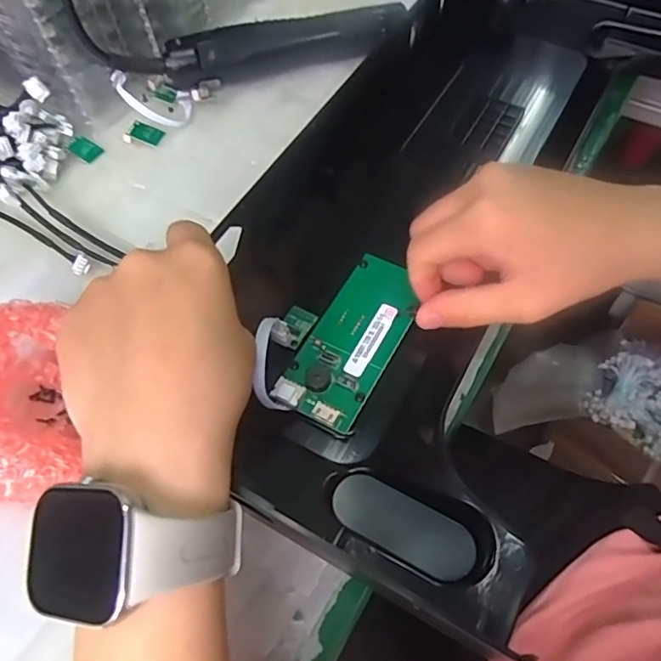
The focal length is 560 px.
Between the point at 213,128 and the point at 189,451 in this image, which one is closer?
the point at 189,451

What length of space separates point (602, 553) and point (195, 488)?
0.339 meters

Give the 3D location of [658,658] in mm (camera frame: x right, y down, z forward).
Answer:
(187, 187, 318)

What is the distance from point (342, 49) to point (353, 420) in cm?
31.8

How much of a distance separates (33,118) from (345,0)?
0.315 meters

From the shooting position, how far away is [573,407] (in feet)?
2.936

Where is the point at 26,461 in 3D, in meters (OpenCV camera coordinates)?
(-0.135, 0.058, 0.248)

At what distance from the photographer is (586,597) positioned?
373mm

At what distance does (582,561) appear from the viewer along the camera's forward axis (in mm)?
398

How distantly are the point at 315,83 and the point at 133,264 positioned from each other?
0.286m

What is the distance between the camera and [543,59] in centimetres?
45.5

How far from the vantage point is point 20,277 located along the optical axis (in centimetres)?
35.8

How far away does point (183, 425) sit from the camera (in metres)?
0.191

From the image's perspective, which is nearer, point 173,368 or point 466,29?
point 173,368

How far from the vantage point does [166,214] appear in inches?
15.16

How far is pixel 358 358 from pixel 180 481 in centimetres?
14.4

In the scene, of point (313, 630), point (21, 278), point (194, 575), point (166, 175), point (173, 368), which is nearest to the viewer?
point (194, 575)

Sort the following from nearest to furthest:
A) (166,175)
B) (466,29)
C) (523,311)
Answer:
(523,311), (166,175), (466,29)

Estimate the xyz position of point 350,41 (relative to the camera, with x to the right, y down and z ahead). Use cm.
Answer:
(1.6, -23.2, 44.8)

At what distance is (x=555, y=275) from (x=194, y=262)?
165 mm

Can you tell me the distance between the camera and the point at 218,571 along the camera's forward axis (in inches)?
7.11

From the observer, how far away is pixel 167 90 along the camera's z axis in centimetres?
45.0

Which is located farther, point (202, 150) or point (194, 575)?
point (202, 150)
